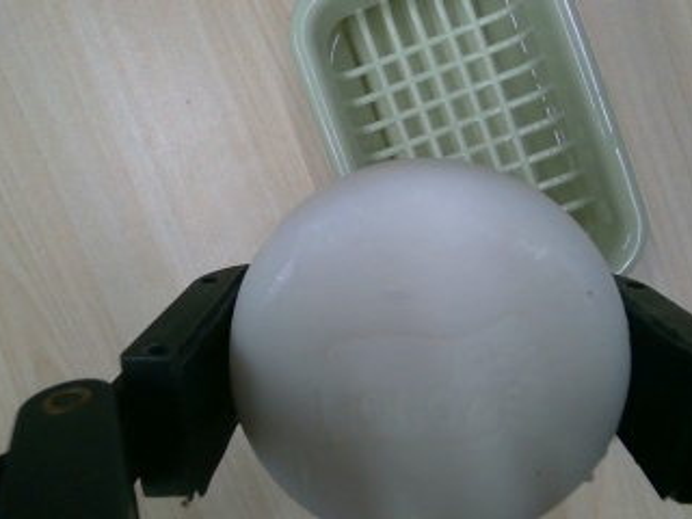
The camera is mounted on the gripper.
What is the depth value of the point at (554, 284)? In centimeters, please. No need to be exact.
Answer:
The depth is 7 cm.
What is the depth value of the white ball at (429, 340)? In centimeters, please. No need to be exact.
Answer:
The depth is 7 cm.
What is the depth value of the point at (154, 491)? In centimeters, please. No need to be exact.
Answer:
The depth is 7 cm.
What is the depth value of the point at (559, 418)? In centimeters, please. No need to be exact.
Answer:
The depth is 7 cm.
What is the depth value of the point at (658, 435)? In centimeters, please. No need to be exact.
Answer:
The depth is 7 cm.
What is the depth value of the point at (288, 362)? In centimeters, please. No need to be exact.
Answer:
The depth is 7 cm.
